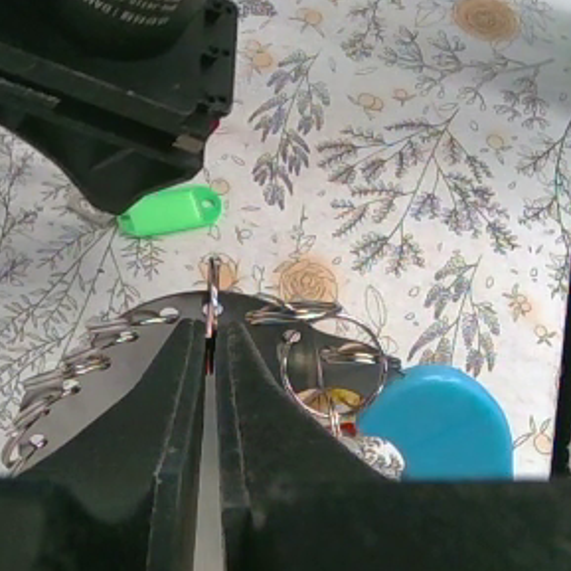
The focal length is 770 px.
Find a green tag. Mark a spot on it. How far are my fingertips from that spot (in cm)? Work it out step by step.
Where the fingertips would meet: at (206, 337), depth ≈ 14.9 cm
Green tag: at (188, 206), depth ≈ 35.0 cm
Ahead = object depth - fingertip depth = 35.0 - 14.9 = 20.1 cm
Right of the fingertips ≈ -1.3 cm
Down from the fingertips ≈ -3.4 cm
Total distance = √(ahead² + right² + down²) = √(20.1² + (-1.3)² + (-3.4)²) = 20.4 cm
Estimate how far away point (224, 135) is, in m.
0.379
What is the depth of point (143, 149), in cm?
24.7
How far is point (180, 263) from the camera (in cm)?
33.7
